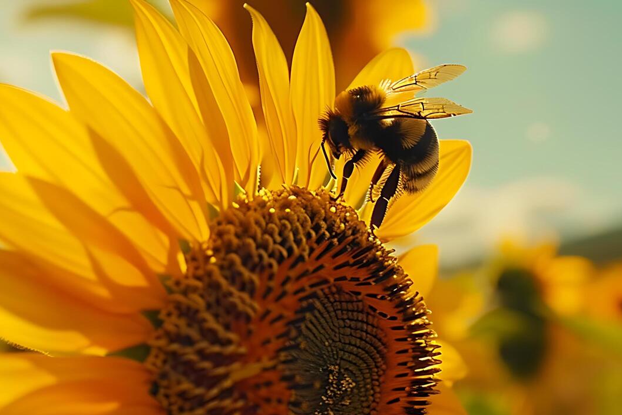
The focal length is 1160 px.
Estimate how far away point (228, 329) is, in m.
0.138
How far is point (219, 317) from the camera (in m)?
0.137
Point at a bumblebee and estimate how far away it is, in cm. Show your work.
Location: (390, 132)
Endpoints: (339, 192), (452, 64)
Size in pixels = √((452 - 339)² + (192 - 64)²) = 171 px
True size ≈ 2.4 cm
Distance = focal length × true size / size in pixels = 1160 × 2.4 / 171 = 16.3 cm
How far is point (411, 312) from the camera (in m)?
0.159
